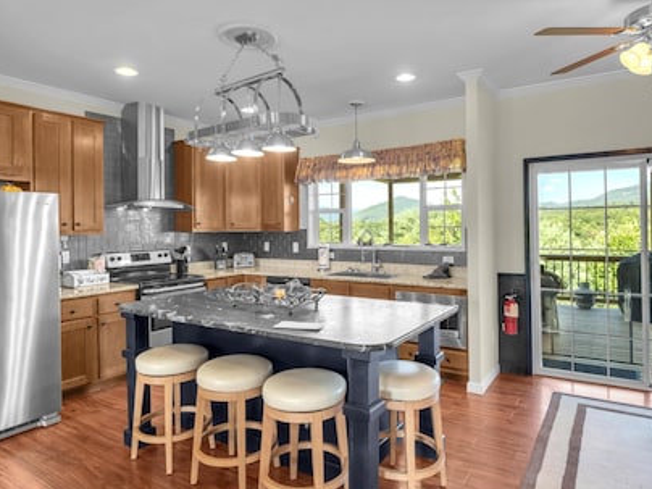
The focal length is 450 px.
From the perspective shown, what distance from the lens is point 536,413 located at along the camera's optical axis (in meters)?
3.38

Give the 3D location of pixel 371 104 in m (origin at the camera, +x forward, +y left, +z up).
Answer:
(4.68, -0.50, 1.48)

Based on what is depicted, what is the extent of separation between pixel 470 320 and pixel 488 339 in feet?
1.38

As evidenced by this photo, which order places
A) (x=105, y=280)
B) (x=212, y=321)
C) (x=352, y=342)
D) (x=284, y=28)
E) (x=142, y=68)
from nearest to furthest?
(x=352, y=342) → (x=212, y=321) → (x=284, y=28) → (x=142, y=68) → (x=105, y=280)

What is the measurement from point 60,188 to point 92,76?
1017 millimetres

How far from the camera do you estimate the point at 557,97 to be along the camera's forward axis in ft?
13.0

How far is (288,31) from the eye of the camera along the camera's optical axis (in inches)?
114

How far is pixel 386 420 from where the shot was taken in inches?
110

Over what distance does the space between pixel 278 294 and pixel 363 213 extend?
8.70 ft

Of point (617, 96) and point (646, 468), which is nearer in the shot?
point (646, 468)

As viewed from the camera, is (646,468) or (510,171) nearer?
(646,468)

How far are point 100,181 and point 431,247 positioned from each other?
132 inches

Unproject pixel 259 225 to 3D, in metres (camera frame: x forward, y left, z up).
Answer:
(5.63, 0.81, 0.25)

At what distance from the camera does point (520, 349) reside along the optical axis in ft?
14.0

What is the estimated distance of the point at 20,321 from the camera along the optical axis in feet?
10.6

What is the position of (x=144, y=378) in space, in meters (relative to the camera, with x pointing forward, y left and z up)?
(2.69, 1.04, -0.77)

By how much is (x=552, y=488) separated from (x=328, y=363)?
139 cm

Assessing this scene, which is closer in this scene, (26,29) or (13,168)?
(26,29)

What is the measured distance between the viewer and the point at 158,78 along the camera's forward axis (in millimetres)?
3863

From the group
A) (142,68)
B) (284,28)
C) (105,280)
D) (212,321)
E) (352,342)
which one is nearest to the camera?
(352,342)

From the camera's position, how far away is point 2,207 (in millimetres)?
3136

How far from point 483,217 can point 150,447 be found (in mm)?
3076

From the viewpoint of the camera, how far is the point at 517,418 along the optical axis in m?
3.31
